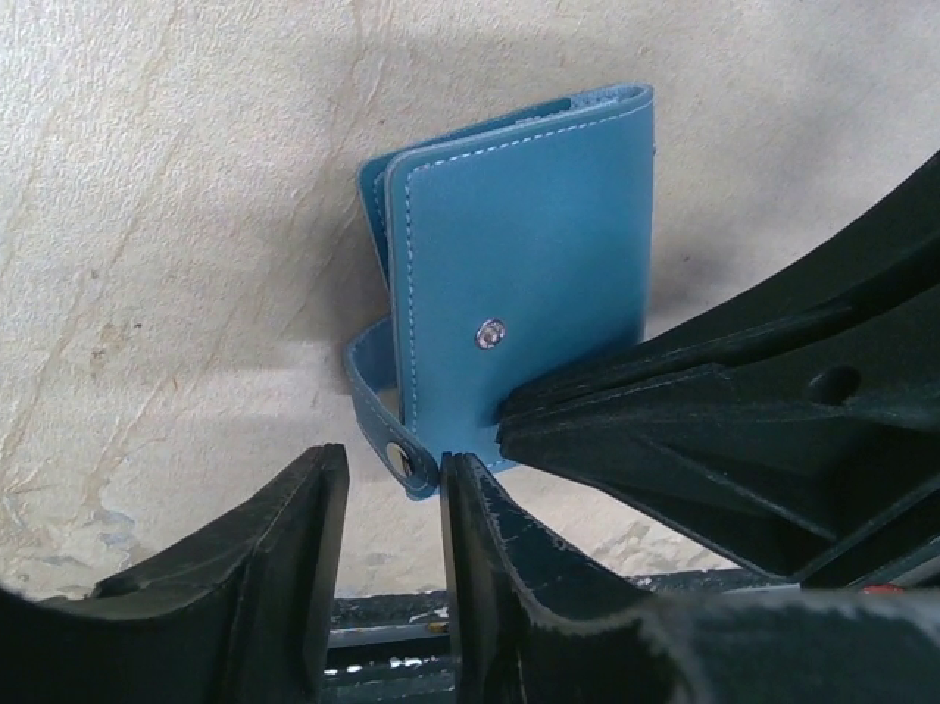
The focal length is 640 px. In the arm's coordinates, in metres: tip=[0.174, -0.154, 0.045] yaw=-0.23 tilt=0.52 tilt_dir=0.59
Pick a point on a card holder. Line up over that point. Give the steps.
Card holder: pixel (509, 205)
Where the gripper would land: (381, 439)
Offset right in the picture ≈ 0.030 m
Offset up in the picture ≈ 0.056 m
Picture right, in the arm's axes = (cos(yaw), sin(yaw)) = (cos(-0.23), sin(-0.23)) = (0.974, -0.228)
Picture up, in the arm's axes = (-sin(yaw), cos(yaw)) = (0.228, 0.974)
Move = offset right · picture right + offset up · picture up = 0.030 · (0.974, -0.228) + 0.056 · (0.228, 0.974) = (0.042, 0.048) m
Target = tip + move = (0.174, -0.154) + (0.042, 0.048) = (0.216, -0.106) m
Distance to move = √(0.042² + 0.048²) = 0.064 m
Lined up already (within 0.02 m)? 0.064 ≥ 0.02, so no
